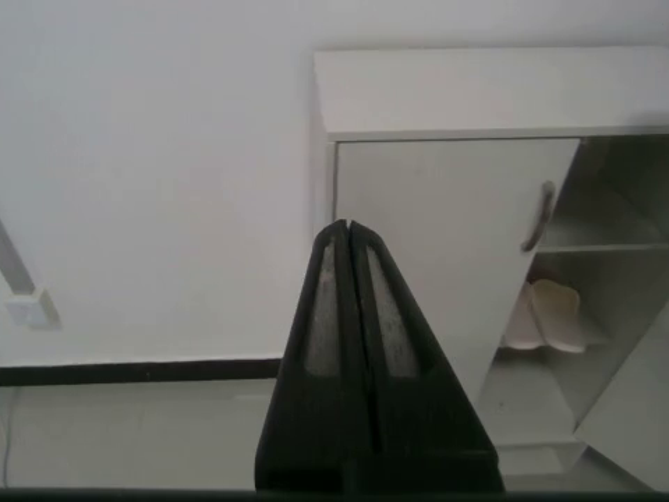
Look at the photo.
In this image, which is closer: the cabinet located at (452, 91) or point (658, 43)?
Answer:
That's the cabinet located at (452, 91).
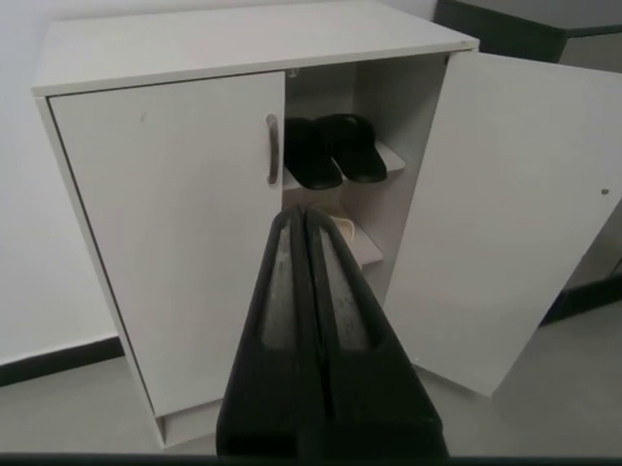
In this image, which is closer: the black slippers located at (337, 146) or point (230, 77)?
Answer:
That's point (230, 77).
